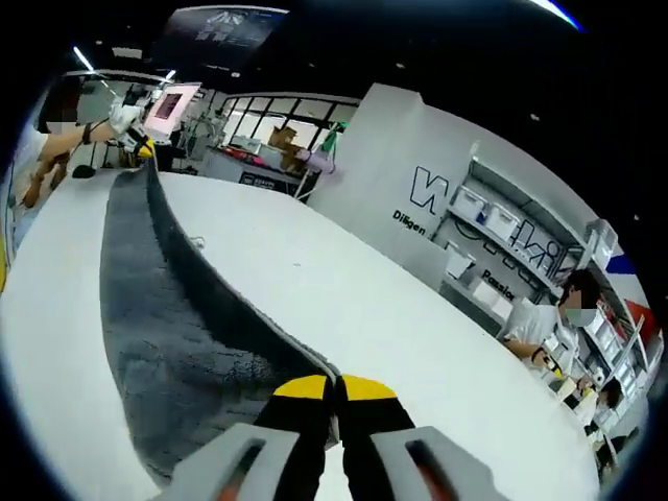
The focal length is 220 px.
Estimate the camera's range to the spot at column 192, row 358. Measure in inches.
roughly 6.9 in

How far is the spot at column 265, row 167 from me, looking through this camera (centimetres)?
roughly 228.4 cm

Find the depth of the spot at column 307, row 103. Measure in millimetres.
roughly 3604 mm

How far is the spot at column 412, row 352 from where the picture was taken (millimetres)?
roughly 389 mm

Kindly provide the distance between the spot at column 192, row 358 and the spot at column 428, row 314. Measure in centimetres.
roughly 60.4 cm

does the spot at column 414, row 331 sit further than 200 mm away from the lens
yes

